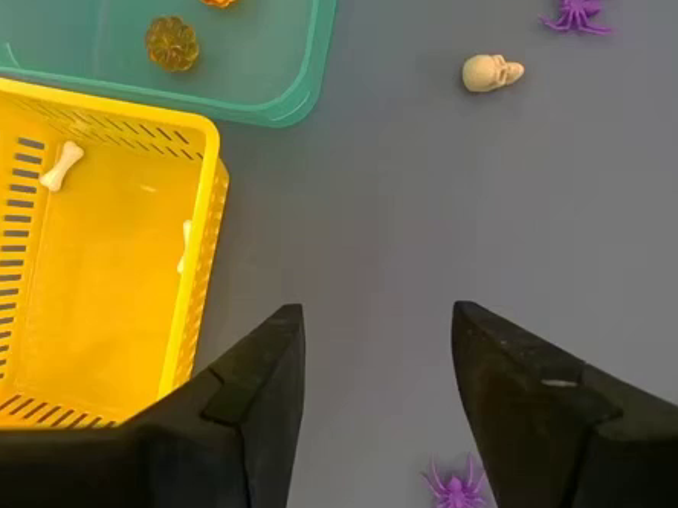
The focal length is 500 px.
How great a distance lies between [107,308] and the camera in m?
0.235

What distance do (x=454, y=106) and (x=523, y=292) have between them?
0.286 feet

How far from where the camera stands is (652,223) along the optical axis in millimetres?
212

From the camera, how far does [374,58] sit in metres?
0.222

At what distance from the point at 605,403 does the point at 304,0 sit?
0.214m

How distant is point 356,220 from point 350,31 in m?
0.086

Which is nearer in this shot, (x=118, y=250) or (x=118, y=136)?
(x=118, y=136)

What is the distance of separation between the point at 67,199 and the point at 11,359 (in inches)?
3.25

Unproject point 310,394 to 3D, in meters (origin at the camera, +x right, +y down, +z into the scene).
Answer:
(-0.013, 0.065, 0.229)

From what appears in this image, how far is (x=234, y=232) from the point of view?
0.231 m

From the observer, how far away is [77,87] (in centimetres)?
18.0

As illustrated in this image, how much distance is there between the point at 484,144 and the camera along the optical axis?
21.8 cm

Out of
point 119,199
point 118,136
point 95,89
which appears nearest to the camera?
point 95,89

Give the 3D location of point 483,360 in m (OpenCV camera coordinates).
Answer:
(0.025, 0.019, 0.088)

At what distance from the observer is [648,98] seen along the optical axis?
0.211 meters

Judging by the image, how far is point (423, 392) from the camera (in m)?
0.224

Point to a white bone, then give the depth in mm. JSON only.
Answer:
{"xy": [60, 165], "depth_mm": 229}

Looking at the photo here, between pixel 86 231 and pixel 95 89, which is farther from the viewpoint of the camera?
pixel 86 231
